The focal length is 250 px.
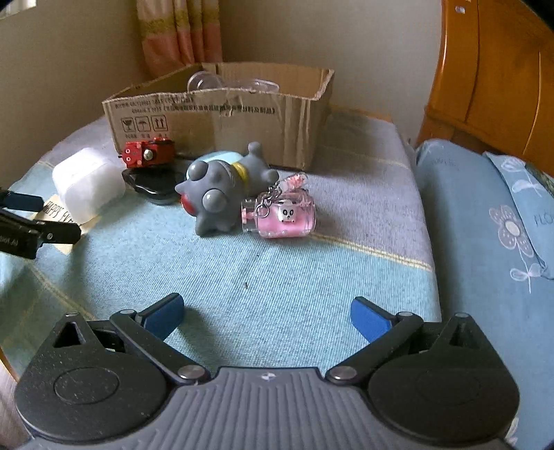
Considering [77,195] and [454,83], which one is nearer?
[77,195]

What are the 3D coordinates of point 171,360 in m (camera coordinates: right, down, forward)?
(-0.026, 0.034, 0.061)

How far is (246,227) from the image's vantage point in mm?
183

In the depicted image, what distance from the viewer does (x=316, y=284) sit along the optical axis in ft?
0.54

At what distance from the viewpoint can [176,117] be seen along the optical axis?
0.23 m

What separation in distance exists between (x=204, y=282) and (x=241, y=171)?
8.6 cm

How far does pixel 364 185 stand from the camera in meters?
0.24

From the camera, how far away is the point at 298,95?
40.5 centimetres

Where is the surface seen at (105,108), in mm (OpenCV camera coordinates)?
(-196, -155, 236)

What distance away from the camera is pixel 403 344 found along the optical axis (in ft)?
0.23

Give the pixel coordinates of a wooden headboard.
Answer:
[492, 69]

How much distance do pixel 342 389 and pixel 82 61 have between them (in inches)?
32.13

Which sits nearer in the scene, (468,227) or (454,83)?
(468,227)

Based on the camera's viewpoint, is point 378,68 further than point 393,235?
Yes

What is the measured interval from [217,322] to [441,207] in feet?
1.53

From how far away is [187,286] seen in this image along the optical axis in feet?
0.53

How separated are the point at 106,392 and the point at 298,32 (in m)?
1.01

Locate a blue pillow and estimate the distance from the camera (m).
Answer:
(485,222), 0.370 m

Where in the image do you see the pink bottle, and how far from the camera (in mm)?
(284, 218), 174 mm

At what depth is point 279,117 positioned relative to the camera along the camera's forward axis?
211 mm
